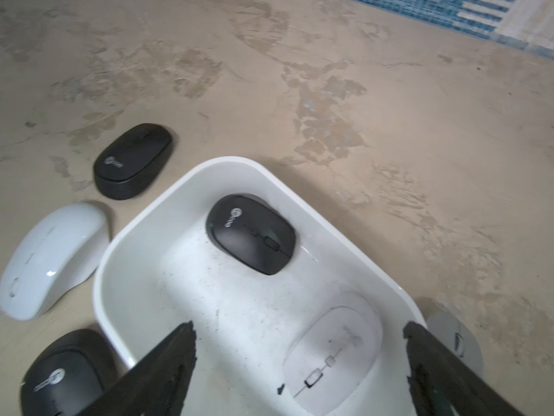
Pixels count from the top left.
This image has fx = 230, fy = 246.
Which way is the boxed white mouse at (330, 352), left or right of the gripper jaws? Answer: right
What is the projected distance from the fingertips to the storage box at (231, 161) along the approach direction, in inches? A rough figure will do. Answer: 6 inches
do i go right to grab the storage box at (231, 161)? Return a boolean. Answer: false
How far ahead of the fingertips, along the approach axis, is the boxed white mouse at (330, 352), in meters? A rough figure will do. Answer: 0.06 meters
